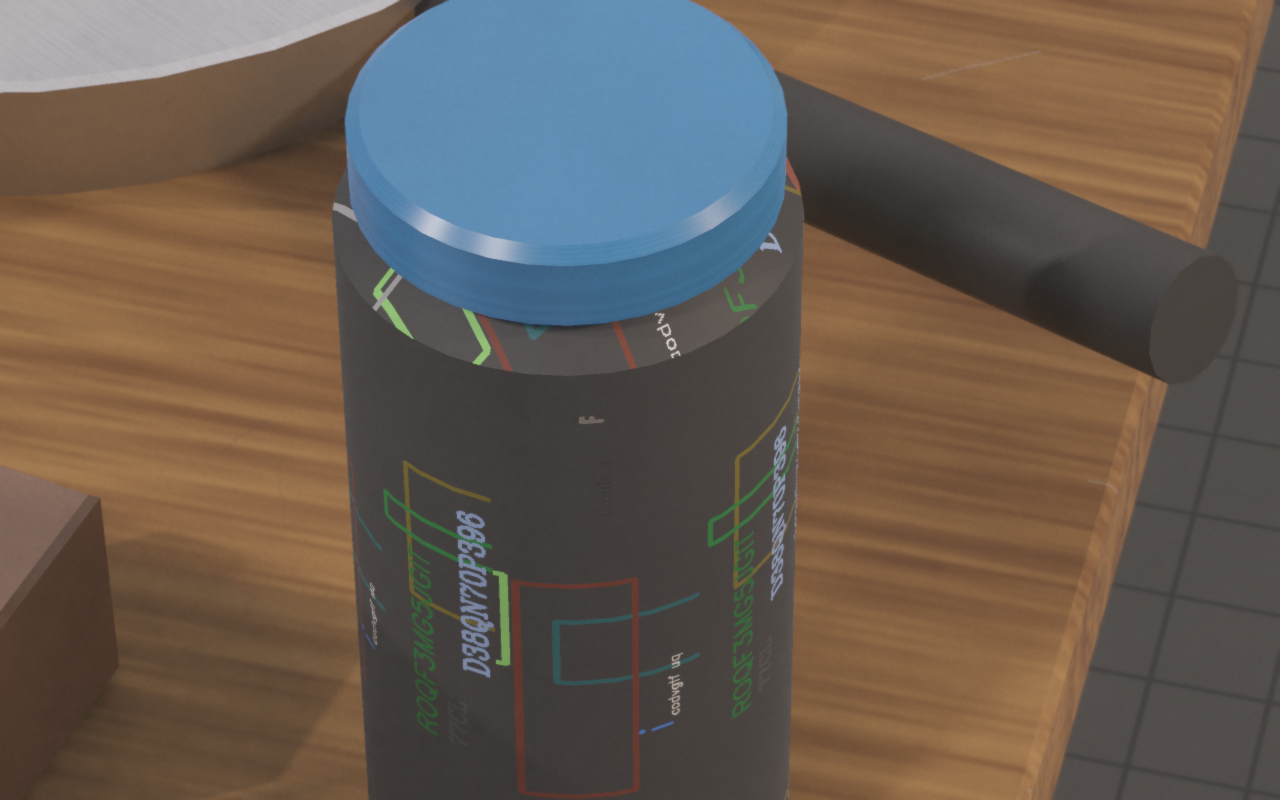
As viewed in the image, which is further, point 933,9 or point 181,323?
point 933,9

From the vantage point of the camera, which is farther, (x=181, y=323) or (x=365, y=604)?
(x=181, y=323)

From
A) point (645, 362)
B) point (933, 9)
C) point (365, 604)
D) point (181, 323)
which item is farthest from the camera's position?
point (933, 9)

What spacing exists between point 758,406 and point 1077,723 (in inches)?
42.31

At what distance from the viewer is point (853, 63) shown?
0.931m

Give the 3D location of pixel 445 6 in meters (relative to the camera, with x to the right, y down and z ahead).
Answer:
(-0.028, -0.056, 0.707)

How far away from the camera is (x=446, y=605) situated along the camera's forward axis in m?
0.721

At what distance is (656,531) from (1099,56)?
25.6cm

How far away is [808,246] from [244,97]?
10.5 cm

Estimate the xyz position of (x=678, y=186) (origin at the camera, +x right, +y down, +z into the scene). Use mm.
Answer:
(5, -29, 679)

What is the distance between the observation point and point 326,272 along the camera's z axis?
890 mm

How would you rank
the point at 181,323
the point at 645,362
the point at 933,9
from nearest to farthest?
the point at 645,362, the point at 181,323, the point at 933,9

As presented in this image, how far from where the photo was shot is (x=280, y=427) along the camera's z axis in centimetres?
86.1

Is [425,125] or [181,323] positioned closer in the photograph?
[425,125]

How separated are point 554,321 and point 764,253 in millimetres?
35

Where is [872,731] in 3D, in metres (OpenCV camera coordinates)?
(0.038, 0.054, 0.809)

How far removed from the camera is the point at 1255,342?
1.906 m

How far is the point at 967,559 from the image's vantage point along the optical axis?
2.747 feet

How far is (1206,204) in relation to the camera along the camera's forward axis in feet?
3.018

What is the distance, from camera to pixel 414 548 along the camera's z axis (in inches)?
28.24

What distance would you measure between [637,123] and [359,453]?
0.226 ft

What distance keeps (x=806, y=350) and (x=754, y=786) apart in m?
0.132

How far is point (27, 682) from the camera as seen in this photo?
78.6cm
